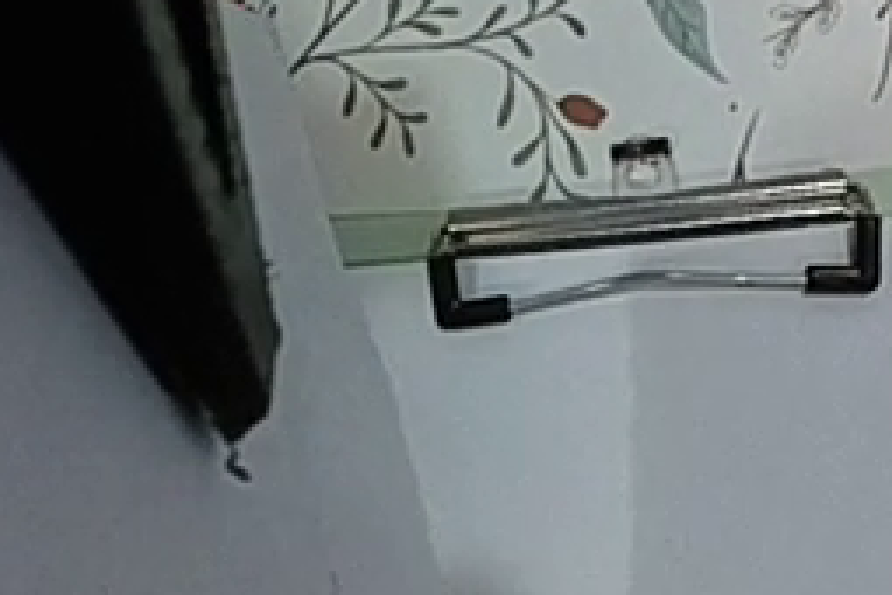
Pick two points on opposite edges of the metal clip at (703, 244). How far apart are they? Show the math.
Real span ≈ 9.8 cm
Endpoints: (428, 269), (881, 229)
Apparent span = √((881 - 428)² + (269 - 229)²) = 455 px
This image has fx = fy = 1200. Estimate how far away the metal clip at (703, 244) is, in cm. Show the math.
Distance = focal length · real span / apparent span = 1200 · 9.8 / 455 = 25.8 cm
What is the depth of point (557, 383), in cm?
24.8
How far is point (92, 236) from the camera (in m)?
0.069
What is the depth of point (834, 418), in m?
0.227
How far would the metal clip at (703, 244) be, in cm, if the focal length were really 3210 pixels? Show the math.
Distance = focal length · real span / apparent span = 3210 · 9.8 / 455 = 69.1 cm
